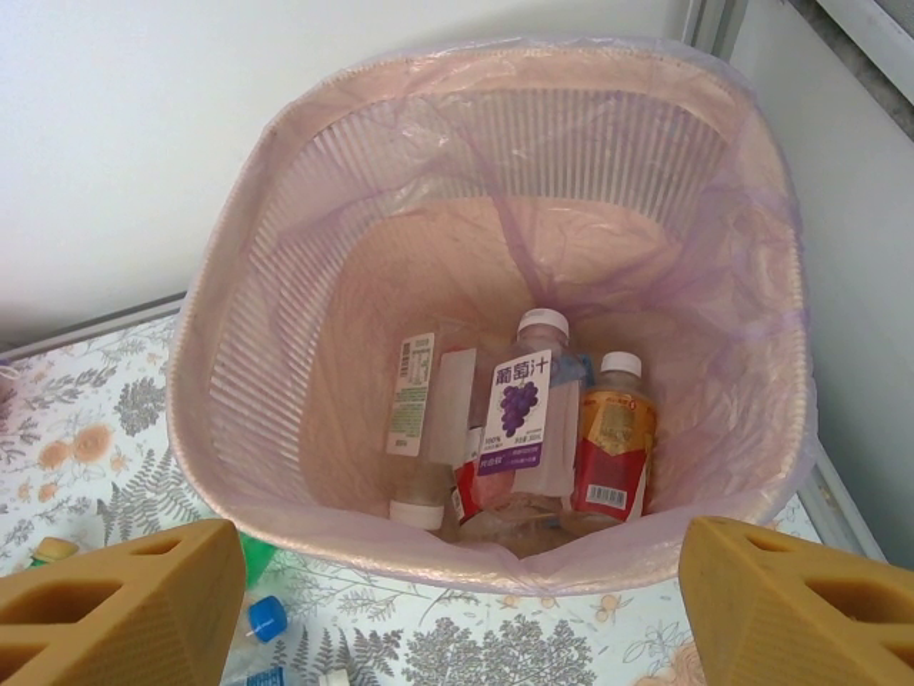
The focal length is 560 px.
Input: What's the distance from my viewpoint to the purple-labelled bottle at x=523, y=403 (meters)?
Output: The range from the camera to the purple-labelled bottle at x=523, y=403 is 0.40 m.
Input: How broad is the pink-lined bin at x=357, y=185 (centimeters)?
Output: The breadth of the pink-lined bin at x=357, y=185 is about 25 cm.
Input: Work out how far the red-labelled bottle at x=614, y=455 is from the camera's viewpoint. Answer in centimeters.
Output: The z-distance from the camera to the red-labelled bottle at x=614, y=455 is 37 cm.
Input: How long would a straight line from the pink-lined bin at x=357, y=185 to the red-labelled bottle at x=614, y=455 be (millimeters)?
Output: The real-world distance between the pink-lined bin at x=357, y=185 and the red-labelled bottle at x=614, y=455 is approximately 240 mm.
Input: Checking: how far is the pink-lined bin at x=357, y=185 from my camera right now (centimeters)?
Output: The camera is separated from the pink-lined bin at x=357, y=185 by 35 cm.
